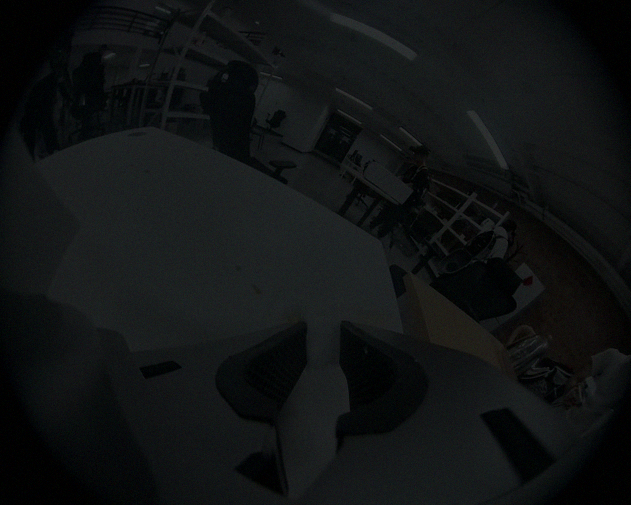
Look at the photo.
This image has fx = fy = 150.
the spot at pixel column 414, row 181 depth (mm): 1726
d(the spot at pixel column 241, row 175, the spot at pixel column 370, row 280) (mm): 287
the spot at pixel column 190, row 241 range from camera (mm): 110
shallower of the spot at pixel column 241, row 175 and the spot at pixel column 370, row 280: spot at pixel column 370, row 280
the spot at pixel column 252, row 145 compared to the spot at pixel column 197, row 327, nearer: spot at pixel column 197, row 327
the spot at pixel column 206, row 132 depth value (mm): 2041
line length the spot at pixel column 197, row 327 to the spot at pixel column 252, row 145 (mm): 4813
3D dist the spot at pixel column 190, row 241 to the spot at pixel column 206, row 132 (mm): 3761
